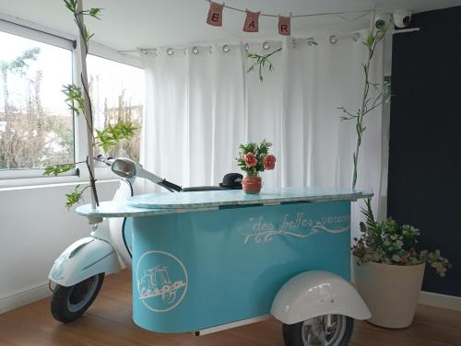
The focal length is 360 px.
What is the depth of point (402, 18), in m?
2.521
